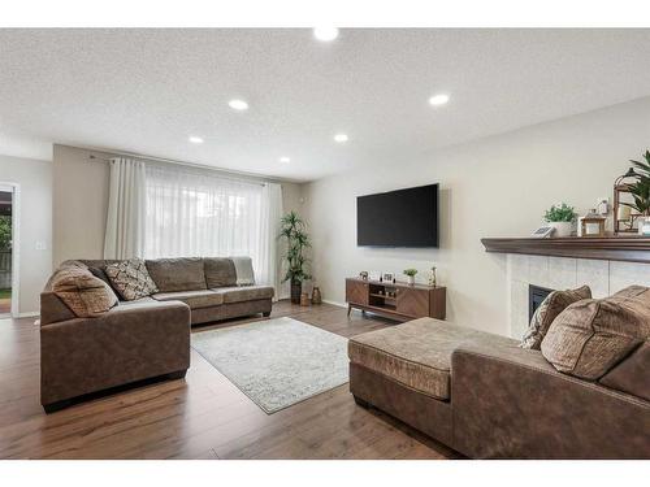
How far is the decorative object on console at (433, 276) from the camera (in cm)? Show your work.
Opposite edges: (433, 266), (433, 286)
Physical size ≈ 27.2 cm
Size in the image = 286 − 266 = 20 px
Focal length ≈ 300 px
Distance from the camera = focal length × physical size ÷ size in the image = 300 × 27.2 ÷ 20 = 408.0 cm
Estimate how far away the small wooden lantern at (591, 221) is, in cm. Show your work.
Opposite edges: (577, 225), (606, 225)
Physical size ≈ 23.2 cm
Size in the image = 606 − 577 = 29 px
Distance from the camera = focal length × physical size ÷ size in the image = 300 × 23.2 ÷ 29 = 240.0 cm
